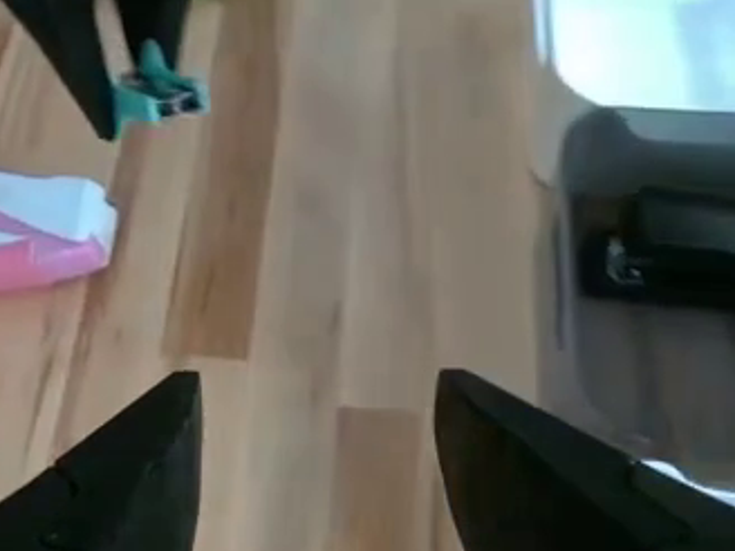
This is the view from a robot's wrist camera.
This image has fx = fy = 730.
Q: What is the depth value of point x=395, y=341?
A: ~35.7 centimetres.
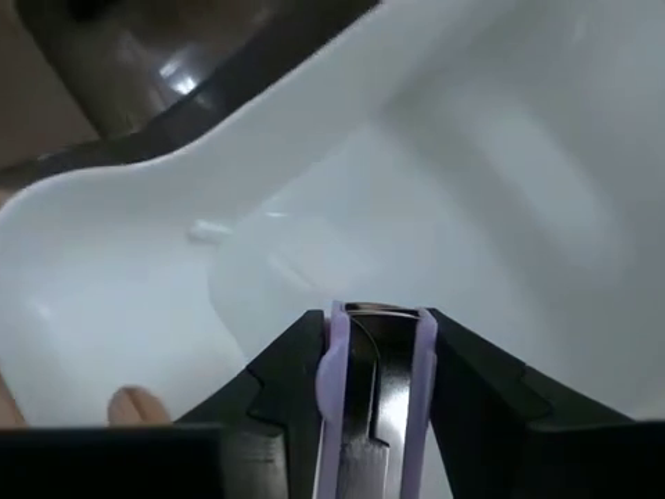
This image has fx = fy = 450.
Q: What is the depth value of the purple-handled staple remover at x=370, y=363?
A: ~9.6 centimetres.
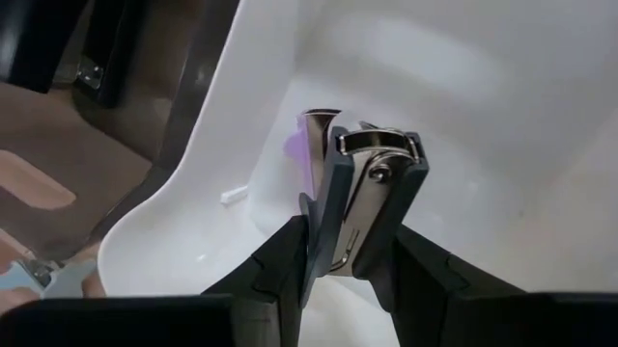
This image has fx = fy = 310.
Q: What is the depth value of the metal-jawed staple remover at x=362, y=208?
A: ~7.7 centimetres.
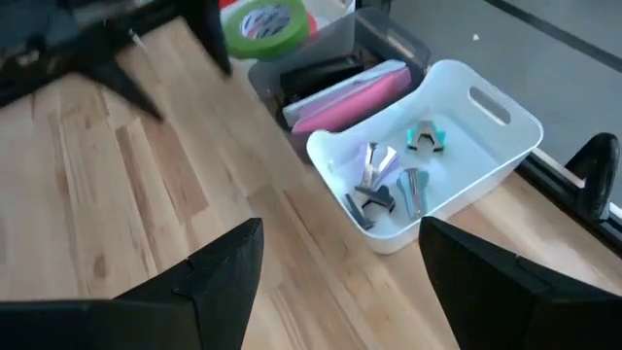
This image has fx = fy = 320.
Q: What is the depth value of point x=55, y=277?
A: ~39.6 centimetres.
